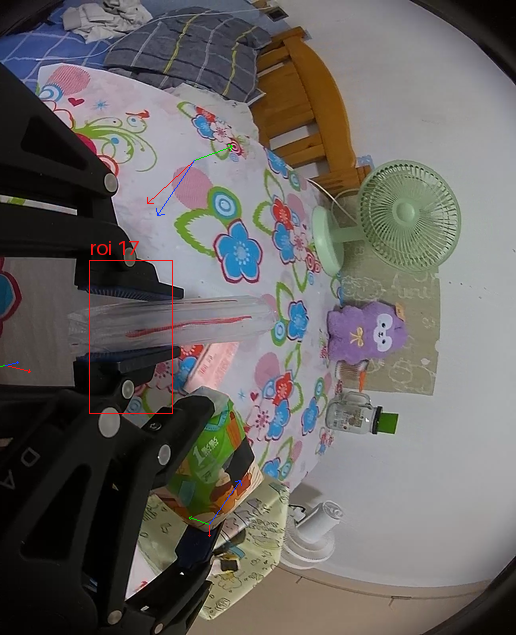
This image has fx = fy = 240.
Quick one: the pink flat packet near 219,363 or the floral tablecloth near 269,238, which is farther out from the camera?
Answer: The floral tablecloth.
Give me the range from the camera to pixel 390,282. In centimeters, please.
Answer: 54.8 centimeters.
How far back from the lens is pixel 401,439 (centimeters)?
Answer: 54.2 centimeters.
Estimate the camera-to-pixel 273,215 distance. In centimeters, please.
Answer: 36.9 centimeters.
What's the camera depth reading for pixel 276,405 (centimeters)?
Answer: 37.2 centimeters.
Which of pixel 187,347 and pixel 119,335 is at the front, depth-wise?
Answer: Pixel 119,335.
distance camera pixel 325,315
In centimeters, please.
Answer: 52.9 centimeters.
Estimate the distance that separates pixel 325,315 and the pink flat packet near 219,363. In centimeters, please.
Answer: 34.7 centimeters.
